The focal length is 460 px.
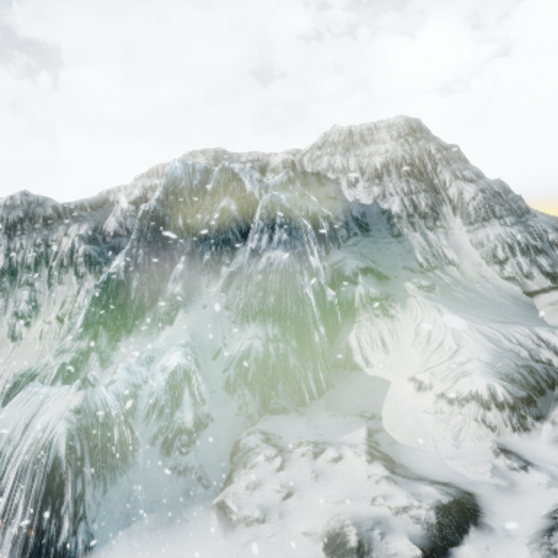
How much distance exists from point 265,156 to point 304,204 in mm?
5231

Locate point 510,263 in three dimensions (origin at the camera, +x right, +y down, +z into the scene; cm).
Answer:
(530, -41, 1109)

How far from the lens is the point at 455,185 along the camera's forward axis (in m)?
12.6

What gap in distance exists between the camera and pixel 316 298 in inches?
392

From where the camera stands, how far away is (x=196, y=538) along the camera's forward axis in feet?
18.1

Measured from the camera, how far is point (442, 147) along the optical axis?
13.5 metres

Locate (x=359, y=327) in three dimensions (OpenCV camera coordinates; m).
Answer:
(1.58, 0.93, 9.54)

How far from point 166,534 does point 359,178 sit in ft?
34.7

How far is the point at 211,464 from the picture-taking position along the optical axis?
658cm

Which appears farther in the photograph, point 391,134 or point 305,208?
point 391,134

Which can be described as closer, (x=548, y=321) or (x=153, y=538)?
(x=153, y=538)

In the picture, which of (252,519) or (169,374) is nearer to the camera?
(252,519)

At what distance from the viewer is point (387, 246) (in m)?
11.7

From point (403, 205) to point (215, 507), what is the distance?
8.90m

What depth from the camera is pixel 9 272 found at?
1312cm

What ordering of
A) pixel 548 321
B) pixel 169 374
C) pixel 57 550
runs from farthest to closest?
pixel 548 321
pixel 169 374
pixel 57 550

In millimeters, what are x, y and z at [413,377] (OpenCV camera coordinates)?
(2151, 1549, 7897)

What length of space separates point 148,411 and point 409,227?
7911 millimetres

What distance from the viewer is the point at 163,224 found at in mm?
11646

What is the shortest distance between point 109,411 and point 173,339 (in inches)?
104

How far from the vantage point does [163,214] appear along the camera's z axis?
11826 mm

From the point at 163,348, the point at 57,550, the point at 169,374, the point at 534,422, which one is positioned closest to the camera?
the point at 57,550

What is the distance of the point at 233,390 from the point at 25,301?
26.1 feet
